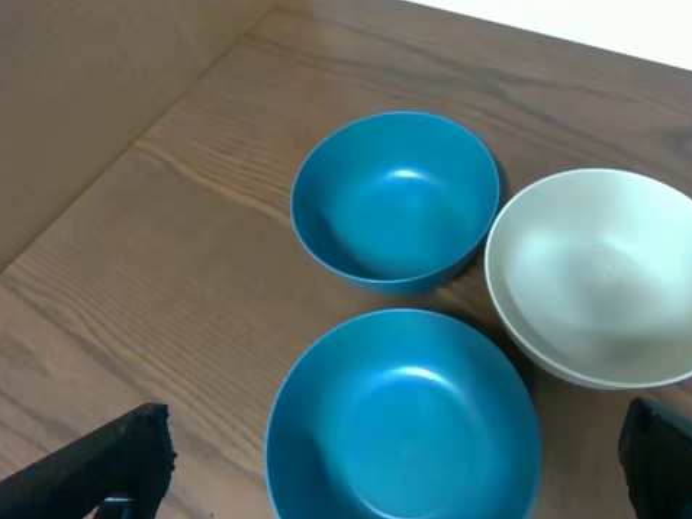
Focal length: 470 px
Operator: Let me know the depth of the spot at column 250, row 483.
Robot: I'd say 35.2 centimeters.
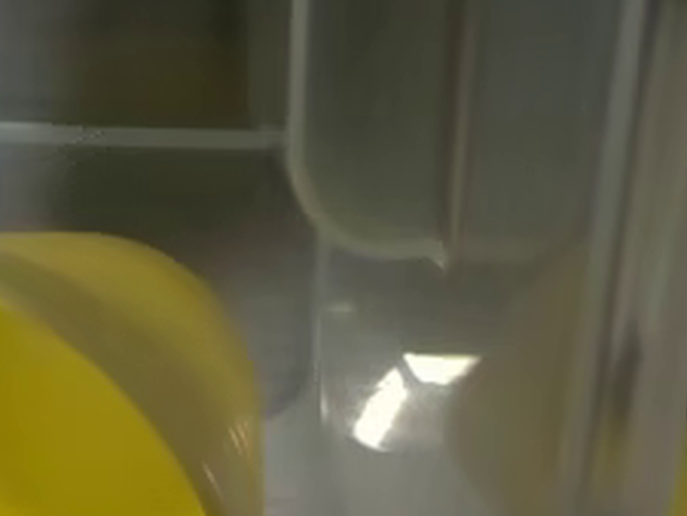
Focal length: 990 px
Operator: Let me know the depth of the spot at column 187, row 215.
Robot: I'd say 20.1 centimeters.
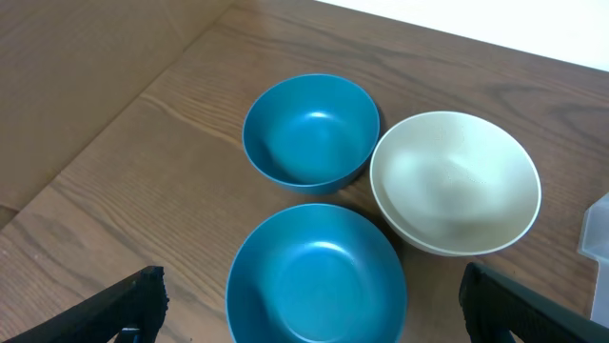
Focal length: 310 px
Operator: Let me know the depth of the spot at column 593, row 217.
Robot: I'd say 34.5 centimeters.
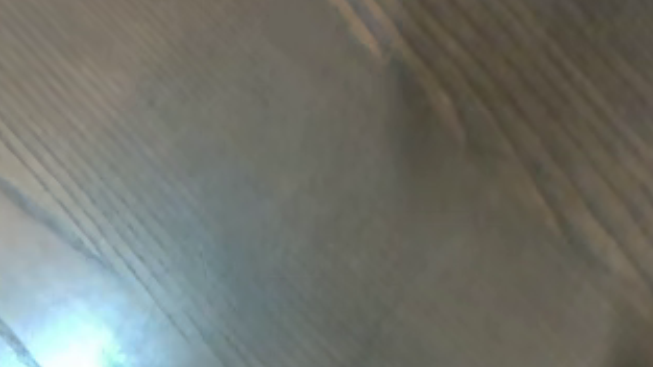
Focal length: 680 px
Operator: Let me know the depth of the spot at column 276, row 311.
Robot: I'd say 36.1 centimeters.
